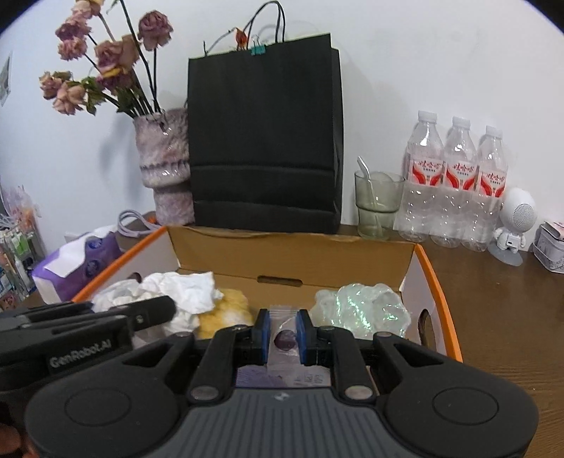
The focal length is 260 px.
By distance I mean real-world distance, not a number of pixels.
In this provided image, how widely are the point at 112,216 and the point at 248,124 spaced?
64.7cm

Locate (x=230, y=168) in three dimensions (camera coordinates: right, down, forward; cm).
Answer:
(-8.5, -14.0, 40.7)

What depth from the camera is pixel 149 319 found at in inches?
5.91

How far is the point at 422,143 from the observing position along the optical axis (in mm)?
350

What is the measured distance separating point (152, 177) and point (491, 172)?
609 millimetres

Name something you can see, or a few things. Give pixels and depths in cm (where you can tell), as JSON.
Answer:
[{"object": "brown wooden tabletop", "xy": [494, 299], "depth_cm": 27.5}, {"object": "small tin", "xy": [550, 247]}, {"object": "crinkled iridescent clear wrapper", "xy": [363, 308]}, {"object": "small clear wrapped sweet", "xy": [284, 340]}]

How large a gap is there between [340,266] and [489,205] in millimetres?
304

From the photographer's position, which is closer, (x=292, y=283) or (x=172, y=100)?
(x=292, y=283)

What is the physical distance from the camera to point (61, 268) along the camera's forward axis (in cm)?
25.4

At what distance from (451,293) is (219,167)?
0.40 m

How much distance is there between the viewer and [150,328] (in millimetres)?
156

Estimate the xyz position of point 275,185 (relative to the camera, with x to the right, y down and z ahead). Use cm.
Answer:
(-1.2, -10.6, 39.6)

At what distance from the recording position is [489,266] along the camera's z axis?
0.35 meters

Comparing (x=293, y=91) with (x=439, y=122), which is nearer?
(x=293, y=91)

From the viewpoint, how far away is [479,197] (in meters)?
0.34

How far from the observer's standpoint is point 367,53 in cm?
33.1

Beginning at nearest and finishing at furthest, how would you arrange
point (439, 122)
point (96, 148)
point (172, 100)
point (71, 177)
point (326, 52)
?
point (326, 52), point (439, 122), point (172, 100), point (96, 148), point (71, 177)

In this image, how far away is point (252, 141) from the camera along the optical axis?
14.78 inches
